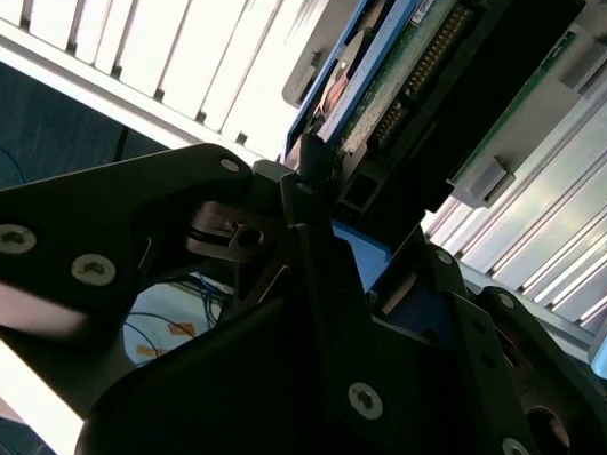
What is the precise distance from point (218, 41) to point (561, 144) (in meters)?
0.297

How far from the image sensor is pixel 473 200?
396 millimetres

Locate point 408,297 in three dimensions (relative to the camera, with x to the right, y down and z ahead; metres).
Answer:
(0.030, 0.020, 0.127)

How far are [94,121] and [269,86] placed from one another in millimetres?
1093

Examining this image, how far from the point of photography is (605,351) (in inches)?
17.16

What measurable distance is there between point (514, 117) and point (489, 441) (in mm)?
340

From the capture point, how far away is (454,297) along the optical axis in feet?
0.351

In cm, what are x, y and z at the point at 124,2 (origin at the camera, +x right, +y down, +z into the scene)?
(-14.2, -17.7, 35.3)

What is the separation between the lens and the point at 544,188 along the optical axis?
0.397 m

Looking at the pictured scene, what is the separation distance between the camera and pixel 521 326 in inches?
4.52

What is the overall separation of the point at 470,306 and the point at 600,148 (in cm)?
35.1

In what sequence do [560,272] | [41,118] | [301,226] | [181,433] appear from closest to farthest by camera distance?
1. [181,433]
2. [301,226]
3. [560,272]
4. [41,118]

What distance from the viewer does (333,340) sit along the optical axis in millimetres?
76

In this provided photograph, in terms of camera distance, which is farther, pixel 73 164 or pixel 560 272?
pixel 73 164

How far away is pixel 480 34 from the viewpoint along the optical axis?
0.109 meters

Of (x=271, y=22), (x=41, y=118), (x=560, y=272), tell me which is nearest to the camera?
(x=271, y=22)

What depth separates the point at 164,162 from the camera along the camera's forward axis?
10.2cm

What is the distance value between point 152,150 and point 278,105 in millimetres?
1026

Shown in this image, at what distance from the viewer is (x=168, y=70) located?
14.88 inches

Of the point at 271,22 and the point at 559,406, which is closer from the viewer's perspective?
the point at 559,406

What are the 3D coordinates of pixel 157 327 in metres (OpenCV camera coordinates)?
(-0.478, 0.327, 1.489)

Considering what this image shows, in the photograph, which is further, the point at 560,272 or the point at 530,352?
the point at 560,272

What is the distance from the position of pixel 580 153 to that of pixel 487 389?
370mm
